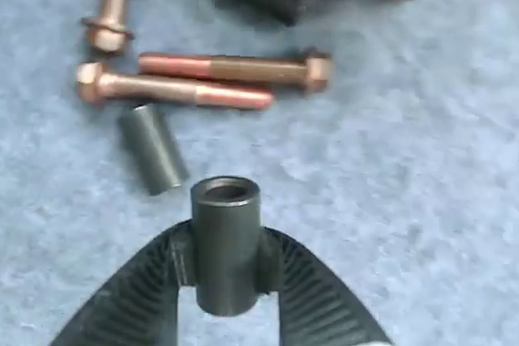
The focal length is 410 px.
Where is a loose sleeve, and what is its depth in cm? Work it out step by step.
Location: (153, 147)
Edge pixels: (134, 107), (171, 188)
Span in the image = √((171 − 134)² + (188 − 107)²) = 89 px
Actual span ≈ 3.6 cm
Distance = focal length × actual span ÷ span in the image = 410 × 3.6 ÷ 89 = 16.6 cm
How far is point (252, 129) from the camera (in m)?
0.185
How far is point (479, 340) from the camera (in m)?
0.202
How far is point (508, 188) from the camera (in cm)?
19.5
